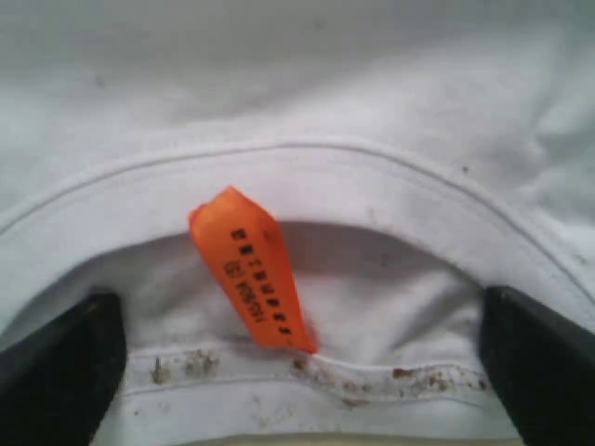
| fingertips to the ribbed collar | 1.5 inches |
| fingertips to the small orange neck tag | 0.9 inches |
